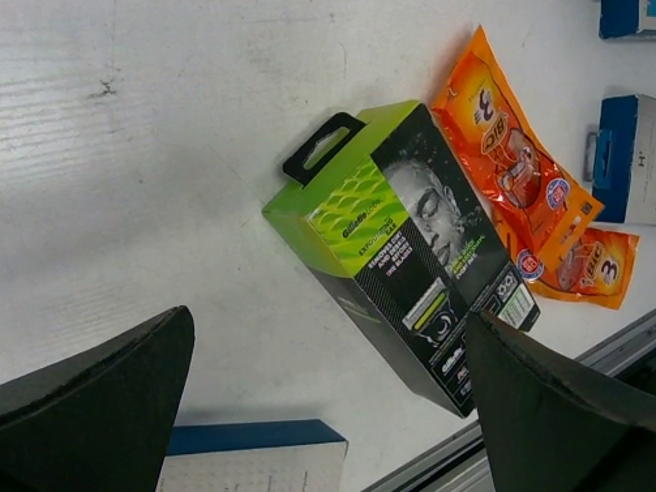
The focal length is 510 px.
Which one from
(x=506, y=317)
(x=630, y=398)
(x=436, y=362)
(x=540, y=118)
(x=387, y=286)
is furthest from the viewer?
(x=540, y=118)

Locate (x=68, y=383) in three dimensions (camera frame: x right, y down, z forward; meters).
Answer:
(-0.045, 0.024, 0.090)

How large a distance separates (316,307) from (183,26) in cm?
17.4

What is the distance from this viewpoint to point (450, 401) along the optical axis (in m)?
0.320

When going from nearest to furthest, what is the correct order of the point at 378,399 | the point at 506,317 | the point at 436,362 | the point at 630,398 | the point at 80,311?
the point at 630,398 → the point at 80,311 → the point at 436,362 → the point at 506,317 → the point at 378,399

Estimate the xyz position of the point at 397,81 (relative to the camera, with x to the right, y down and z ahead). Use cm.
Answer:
(4.5, -10.7, 33.7)

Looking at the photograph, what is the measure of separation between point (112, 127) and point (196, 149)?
0.136 feet

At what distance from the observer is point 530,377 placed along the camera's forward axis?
0.096 meters

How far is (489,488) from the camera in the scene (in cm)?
43.5

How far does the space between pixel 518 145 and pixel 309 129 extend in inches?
6.83

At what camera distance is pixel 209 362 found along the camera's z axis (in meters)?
0.291

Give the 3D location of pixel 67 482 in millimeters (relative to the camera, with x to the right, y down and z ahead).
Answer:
(-43, 39, 84)

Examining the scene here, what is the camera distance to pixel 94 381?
0.093m

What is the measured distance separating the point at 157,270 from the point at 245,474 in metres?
0.118

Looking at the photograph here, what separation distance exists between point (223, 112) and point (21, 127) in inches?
3.74

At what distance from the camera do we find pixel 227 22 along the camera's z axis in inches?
10.88

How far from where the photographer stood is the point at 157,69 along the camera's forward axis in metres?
0.261

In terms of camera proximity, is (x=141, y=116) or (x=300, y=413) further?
(x=300, y=413)

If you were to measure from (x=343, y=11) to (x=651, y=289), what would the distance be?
0.452 m

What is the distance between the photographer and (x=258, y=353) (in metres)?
0.306

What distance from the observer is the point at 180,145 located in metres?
0.271

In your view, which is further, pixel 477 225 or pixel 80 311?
pixel 477 225

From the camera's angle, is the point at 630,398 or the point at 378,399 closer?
the point at 630,398
